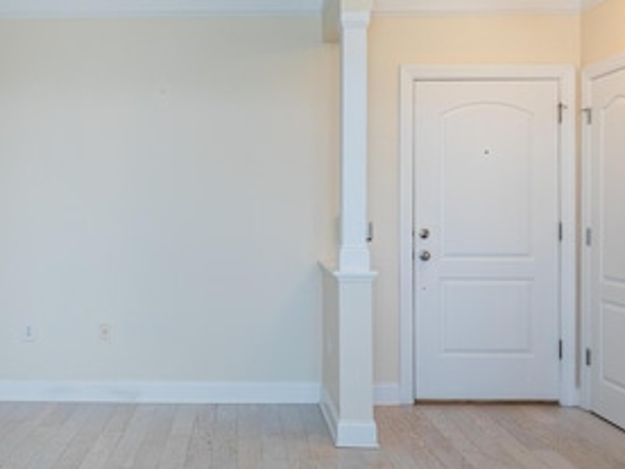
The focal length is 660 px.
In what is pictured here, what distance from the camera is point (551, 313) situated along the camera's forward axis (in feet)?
14.6

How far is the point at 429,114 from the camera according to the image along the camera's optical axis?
4.29 metres

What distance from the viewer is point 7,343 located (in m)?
4.01

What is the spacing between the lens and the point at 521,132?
14.3 ft

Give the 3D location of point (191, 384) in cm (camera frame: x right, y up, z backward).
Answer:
(-80, -96, -417)

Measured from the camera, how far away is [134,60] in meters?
4.04

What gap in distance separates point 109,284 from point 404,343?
191cm

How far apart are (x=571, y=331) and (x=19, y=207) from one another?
3.58m

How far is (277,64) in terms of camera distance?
4164mm

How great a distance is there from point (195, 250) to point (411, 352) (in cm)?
151

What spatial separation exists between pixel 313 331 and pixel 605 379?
1711 mm

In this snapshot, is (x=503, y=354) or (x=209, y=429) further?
(x=503, y=354)

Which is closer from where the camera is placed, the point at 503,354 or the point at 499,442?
the point at 499,442

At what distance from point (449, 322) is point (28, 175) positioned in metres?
2.85

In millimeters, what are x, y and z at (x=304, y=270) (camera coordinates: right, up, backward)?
(-78, -226, -4246)

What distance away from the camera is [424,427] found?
3.93 meters

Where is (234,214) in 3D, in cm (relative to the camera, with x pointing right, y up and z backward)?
(-52, 13, -417)

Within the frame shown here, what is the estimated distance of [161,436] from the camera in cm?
354

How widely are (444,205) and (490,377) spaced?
1129 millimetres

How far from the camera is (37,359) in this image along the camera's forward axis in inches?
159
